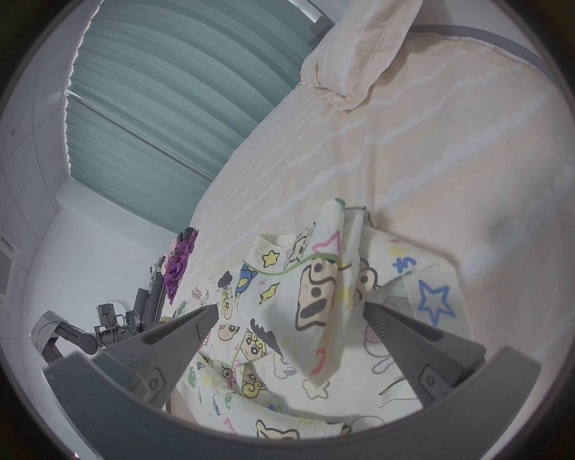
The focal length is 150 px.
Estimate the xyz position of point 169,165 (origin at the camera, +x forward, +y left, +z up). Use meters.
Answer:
(1.402, 1.334, 0.736)

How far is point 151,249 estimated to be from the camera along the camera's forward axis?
2.109 meters

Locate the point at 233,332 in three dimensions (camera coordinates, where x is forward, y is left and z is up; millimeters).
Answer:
(180, 73, -138)

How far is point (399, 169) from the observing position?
117 mm

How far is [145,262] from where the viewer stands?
2007mm

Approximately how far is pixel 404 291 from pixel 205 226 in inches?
28.36

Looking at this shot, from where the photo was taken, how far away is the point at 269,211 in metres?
0.248

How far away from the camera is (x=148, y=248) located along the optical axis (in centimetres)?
208.0

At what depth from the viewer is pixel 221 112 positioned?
3.544 feet

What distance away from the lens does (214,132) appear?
4.009 ft

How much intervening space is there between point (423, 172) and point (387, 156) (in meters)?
0.043

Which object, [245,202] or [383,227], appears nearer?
[383,227]

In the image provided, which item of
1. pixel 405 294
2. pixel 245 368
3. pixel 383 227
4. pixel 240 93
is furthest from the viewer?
pixel 240 93

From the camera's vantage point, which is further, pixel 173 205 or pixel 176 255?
pixel 173 205

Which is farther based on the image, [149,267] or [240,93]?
[149,267]

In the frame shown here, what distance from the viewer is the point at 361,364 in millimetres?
74

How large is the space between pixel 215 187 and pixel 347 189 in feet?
3.428

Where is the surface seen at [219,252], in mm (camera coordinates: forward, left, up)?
(353, 162, -52)

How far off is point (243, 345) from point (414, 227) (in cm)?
19.5

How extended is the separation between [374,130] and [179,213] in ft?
8.407

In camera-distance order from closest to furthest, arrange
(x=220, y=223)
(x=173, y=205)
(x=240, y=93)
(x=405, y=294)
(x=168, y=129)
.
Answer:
(x=405, y=294) → (x=220, y=223) → (x=240, y=93) → (x=168, y=129) → (x=173, y=205)

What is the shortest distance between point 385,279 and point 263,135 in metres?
0.701

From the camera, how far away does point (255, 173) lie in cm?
41.1
